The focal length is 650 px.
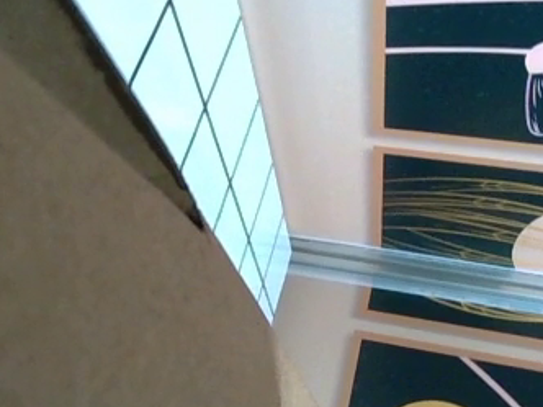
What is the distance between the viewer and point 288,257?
0.85 metres

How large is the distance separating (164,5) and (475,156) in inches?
15.77

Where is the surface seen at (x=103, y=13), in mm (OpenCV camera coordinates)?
(-86, -97, 333)

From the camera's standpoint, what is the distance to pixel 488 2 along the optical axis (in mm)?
521

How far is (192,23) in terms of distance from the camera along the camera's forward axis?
44.4 centimetres

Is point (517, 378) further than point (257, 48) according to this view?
Yes

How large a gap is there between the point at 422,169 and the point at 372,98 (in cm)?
11.9

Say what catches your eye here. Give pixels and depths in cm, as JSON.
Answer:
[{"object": "aluminium post", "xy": [517, 285], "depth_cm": 84.7}]

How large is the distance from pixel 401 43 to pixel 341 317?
1.394 feet

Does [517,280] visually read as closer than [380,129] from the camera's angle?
No

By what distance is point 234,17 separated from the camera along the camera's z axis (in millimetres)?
523

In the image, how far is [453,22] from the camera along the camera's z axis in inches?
21.49

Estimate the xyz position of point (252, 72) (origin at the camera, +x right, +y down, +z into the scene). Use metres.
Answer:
(-0.017, -0.117, 0.591)

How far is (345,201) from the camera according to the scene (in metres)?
0.81

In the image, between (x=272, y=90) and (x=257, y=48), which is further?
(x=272, y=90)

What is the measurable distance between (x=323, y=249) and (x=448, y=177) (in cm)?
24.2

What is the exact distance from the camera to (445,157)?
694mm

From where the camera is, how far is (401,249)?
2.878 ft
